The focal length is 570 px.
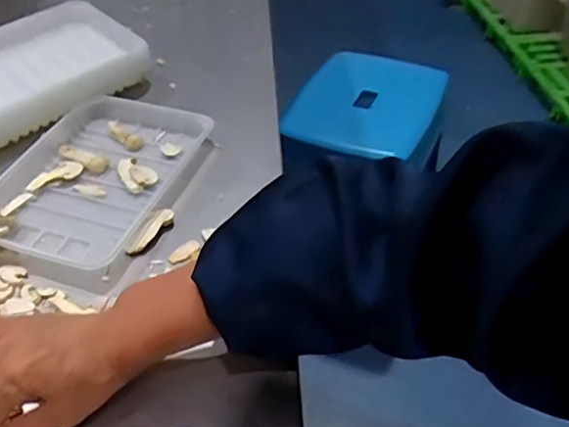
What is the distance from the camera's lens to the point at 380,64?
1221 mm

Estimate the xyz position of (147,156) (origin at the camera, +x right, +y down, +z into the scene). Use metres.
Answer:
(-0.143, -0.060, 0.588)

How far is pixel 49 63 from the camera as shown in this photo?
66.8cm

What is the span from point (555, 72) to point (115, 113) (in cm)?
185.2

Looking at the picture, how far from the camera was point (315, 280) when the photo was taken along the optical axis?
337mm

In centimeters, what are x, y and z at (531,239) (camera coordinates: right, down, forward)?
(11.2, 1.2, 26.4)

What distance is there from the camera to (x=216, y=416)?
1.273 ft

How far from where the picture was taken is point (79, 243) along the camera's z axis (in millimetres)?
503

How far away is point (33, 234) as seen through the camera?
0.512 meters

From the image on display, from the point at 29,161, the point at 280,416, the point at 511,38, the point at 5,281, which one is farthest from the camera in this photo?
the point at 511,38

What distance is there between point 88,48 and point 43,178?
20.8 centimetres

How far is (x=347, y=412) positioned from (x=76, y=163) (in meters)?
0.725

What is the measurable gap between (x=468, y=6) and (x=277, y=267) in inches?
87.00

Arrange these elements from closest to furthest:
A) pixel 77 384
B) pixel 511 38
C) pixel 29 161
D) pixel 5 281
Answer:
pixel 77 384 → pixel 5 281 → pixel 29 161 → pixel 511 38

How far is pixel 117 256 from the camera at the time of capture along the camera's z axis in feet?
1.616

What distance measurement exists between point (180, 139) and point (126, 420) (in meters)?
0.318

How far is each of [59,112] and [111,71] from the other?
8.1cm

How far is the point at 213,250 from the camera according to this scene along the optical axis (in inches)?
14.01

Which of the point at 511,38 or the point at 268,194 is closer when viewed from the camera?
the point at 268,194

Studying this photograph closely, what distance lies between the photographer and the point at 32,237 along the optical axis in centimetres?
50.9

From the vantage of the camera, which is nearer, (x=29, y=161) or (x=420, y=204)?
(x=420, y=204)

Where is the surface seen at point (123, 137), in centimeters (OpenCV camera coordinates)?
(-17.4, -8.2, 61.0)

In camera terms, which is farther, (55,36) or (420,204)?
(55,36)
